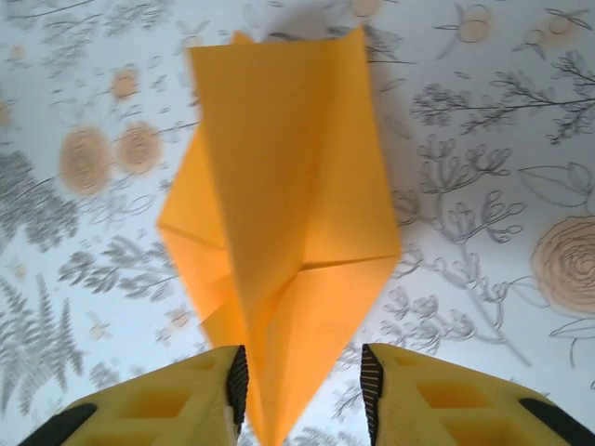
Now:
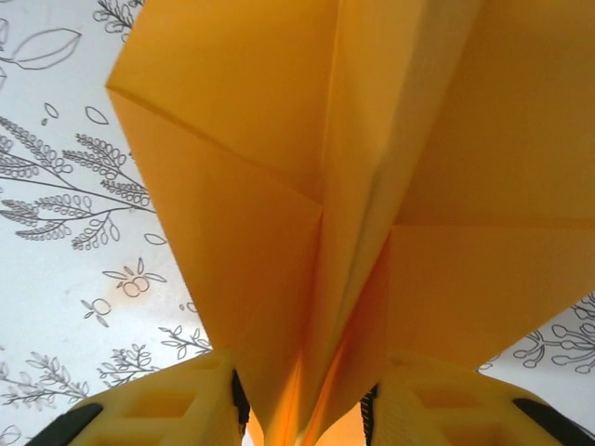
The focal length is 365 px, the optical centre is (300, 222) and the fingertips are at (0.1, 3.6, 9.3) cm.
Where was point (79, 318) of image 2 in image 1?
[154, 341]
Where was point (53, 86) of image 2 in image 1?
[144, 220]
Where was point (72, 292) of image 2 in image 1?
[150, 326]
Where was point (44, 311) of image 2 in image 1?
[137, 339]
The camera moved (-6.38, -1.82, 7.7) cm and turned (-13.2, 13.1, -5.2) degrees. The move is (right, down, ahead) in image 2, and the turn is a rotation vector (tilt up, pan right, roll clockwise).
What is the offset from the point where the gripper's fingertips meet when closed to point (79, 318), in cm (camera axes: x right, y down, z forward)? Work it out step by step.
In image 1: (154, 341)
Lens distortion: small
Without the rotation = (154, 341) rotated by (13.2, -13.1, 5.2) degrees = (47, 244)
Parallax in y = 244 - 318 = -74 px
Pixels from centre = 244 - 222 = 22 px
Depth = (focal length × move down - pixels from centre × move ahead) / parallax = (365 × (-1.82) - 22 × 7.7) / (-74) = (-664.3 - 169.4) / (-74) = -833.7 / (-74) = 11.3 cm
Right of the camera = (x - centre x) × depth / focal length = (79 - 300) × 11.3 / 365 = -6.8 cm
Down from the camera = (y - centre y) × depth / focal length = (318 - 222) × 11.3 / 365 = 3.0 cm
From the fingertips = (right, down, depth) - fingertips = (-6.8, 3.0, 11.3) - (0.1, 3.6, 9.3) = (-6.9, -0.6, 2.0) cm
Between the fingers? no
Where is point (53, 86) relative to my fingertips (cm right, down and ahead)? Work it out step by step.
In image 1: (144, 220)
Lens distortion: small
Without the rotation = (144, 220) rotated by (13.2, -13.1, 5.2) degrees = (29, 106)
Parallax in x = 29 - 53 = -24 px
Pixels from centre = 29 - 300 = -271 px
Depth = (focal length × move right - pixels from centre × move ahead) / parallax = (365 × (-6.38) - (-271) × 7.7) / (-24) = (-2328.7 - (-2086.7)) / (-24) = -242 / (-24) = 10.1 cm
Right of the camera ≈ -7.0 cm
Down from the camera ≈ -3.8 cm
From the fingertips = (right, down, depth) - fingertips = (-7.0, -3.8, 10.1) - (0.1, 3.6, 9.3) = (-7.1, -7.4, 0.8) cm
Between the fingers? no
